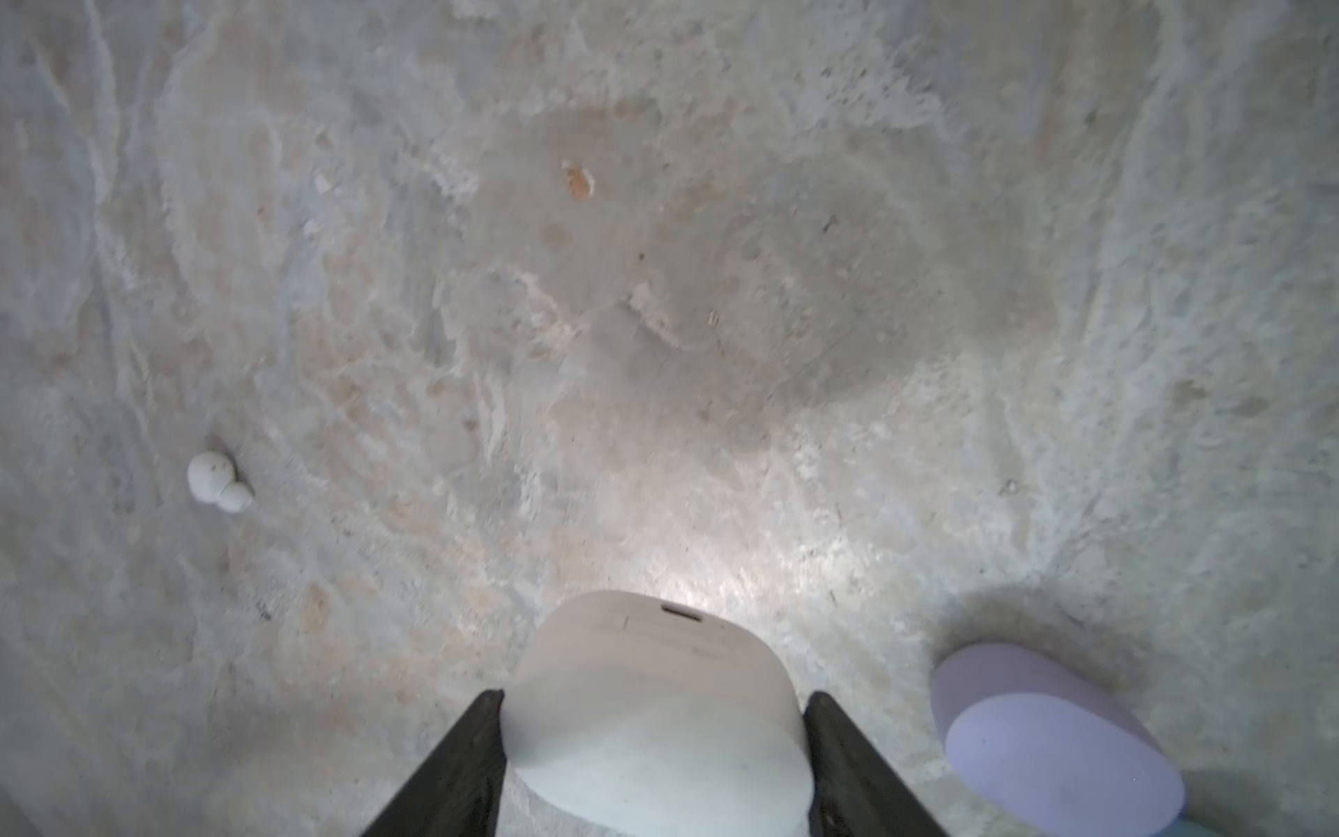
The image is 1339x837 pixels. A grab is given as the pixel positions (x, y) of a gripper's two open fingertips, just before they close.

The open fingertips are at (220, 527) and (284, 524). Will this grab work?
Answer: No

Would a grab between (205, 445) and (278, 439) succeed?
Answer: No

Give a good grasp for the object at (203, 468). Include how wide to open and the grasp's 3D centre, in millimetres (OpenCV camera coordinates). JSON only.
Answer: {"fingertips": [[188, 492], [271, 469]], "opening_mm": 62, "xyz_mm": [-192, 12, 216]}

